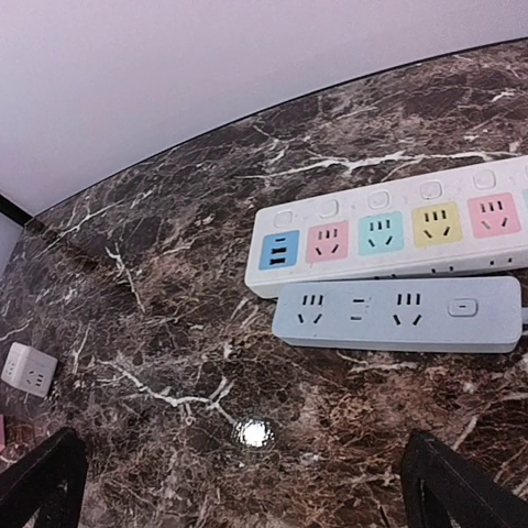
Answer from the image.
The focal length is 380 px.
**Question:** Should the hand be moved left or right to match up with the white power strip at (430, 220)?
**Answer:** Right

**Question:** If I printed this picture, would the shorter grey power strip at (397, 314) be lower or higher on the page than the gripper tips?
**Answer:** Higher

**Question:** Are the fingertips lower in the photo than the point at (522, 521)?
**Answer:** No

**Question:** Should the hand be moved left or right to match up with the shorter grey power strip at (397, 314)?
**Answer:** Right

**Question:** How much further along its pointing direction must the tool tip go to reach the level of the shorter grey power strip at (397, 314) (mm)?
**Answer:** Approx. 130 mm

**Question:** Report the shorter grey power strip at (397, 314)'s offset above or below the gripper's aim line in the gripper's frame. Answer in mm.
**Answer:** 39 mm down

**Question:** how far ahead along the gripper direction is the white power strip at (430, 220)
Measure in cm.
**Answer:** Approx. 17 cm

